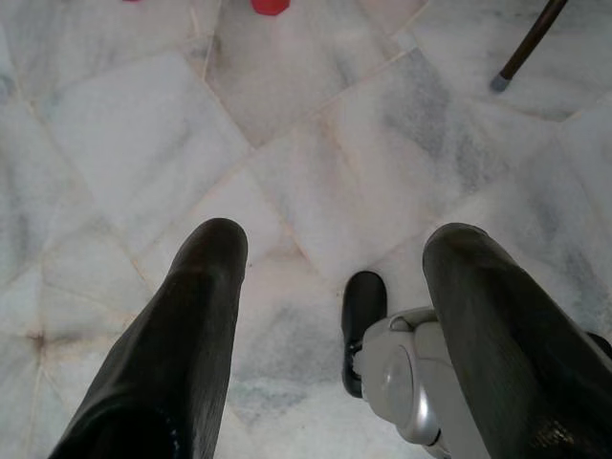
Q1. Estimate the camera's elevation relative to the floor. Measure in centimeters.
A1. Roughly 65 cm.

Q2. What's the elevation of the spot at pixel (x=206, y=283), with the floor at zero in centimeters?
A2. Roughly 58 cm.

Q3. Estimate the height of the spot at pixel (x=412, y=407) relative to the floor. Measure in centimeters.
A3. Roughly 38 cm.

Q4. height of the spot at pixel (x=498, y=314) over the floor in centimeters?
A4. Roughly 58 cm.

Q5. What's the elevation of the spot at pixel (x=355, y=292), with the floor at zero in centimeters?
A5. Roughly 3 cm.

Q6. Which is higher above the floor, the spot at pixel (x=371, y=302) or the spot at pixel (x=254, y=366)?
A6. The spot at pixel (x=371, y=302).

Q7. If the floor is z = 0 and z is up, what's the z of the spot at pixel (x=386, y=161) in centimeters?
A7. Roughly 0 cm.

